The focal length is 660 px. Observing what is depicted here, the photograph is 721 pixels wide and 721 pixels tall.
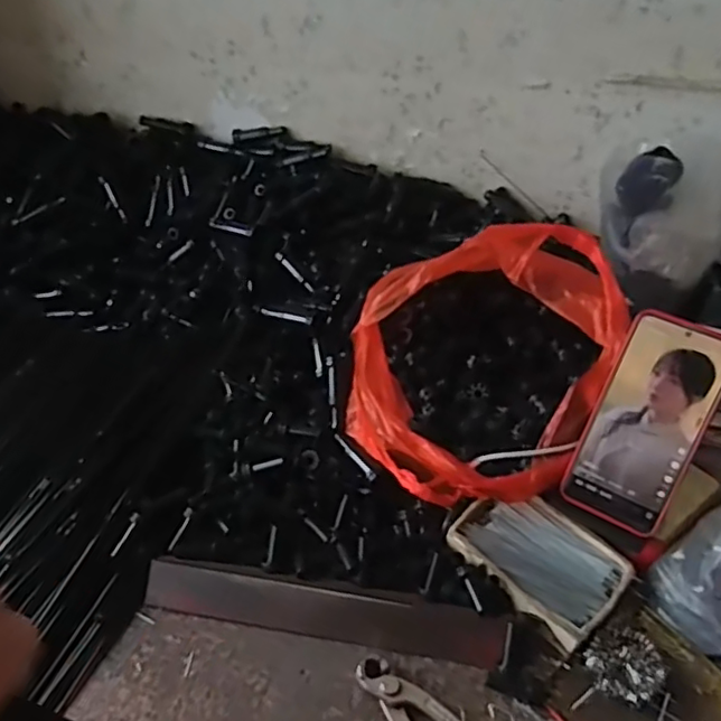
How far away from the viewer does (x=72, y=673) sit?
47.7cm

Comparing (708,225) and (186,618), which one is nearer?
(186,618)

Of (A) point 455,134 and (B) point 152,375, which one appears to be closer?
(B) point 152,375

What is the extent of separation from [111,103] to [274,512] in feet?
1.992

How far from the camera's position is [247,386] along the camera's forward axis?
0.628 meters

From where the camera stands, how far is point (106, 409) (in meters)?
0.590

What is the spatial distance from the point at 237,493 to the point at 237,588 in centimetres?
8.0

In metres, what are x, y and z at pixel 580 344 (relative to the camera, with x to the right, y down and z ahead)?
(0.216, -0.016, 0.642)

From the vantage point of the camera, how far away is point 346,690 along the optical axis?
478 millimetres

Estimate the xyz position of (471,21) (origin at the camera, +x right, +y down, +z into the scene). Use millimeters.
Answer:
(119, -362, 700)

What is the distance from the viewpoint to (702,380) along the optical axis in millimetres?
487

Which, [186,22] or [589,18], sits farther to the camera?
[186,22]

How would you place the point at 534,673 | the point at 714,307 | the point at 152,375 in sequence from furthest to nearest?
1. the point at 714,307
2. the point at 152,375
3. the point at 534,673

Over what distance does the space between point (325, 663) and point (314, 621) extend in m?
0.032

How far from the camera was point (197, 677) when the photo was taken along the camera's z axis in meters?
0.482

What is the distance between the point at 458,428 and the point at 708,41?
0.477 m

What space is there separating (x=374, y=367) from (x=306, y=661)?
246 millimetres

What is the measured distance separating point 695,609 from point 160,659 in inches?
15.88

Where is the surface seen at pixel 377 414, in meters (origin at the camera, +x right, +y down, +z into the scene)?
(0.015, 0.047, 0.565)

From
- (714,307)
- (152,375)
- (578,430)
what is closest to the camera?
(578,430)

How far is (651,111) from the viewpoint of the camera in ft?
2.363

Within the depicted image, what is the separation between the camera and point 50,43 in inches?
32.43

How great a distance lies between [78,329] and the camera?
659mm
